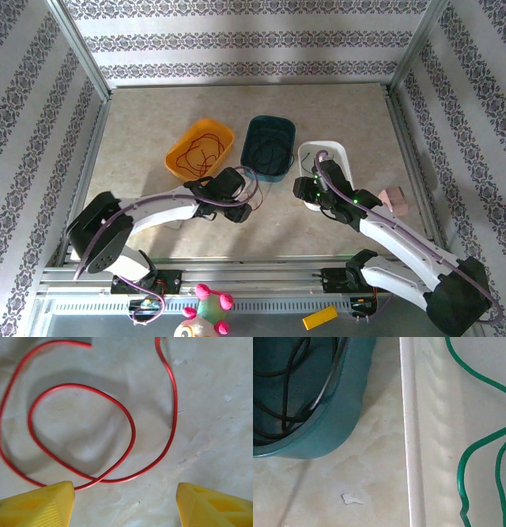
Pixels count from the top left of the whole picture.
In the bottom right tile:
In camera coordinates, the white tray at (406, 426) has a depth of 15 cm.
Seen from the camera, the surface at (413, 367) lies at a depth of 16 cm.
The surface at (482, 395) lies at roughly 21 cm from the camera.
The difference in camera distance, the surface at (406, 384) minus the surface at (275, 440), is -9 cm.
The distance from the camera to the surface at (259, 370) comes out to 27 cm.
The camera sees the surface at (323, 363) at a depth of 25 cm.
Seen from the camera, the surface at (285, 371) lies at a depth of 25 cm.
